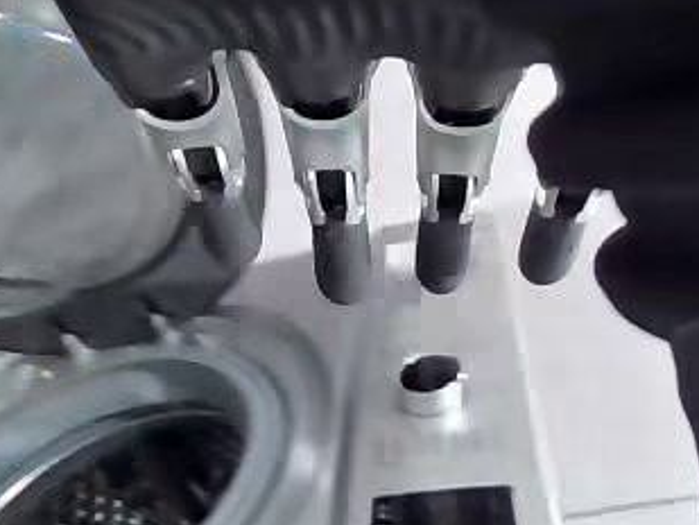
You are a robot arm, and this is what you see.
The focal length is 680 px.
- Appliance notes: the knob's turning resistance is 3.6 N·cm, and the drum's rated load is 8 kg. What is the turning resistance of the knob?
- 3.6 N·cm
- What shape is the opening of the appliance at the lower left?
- The opening is round.
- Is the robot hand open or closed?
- The hand is open, with its fingers extended and spread apart.
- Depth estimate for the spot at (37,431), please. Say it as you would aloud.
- six hundred fifty-two millimetres
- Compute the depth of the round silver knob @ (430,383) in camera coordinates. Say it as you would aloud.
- four hundred fifty millimetres
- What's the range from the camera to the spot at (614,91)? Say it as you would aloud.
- sixty-three millimetres
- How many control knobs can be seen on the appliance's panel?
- There is one knob on the panel.
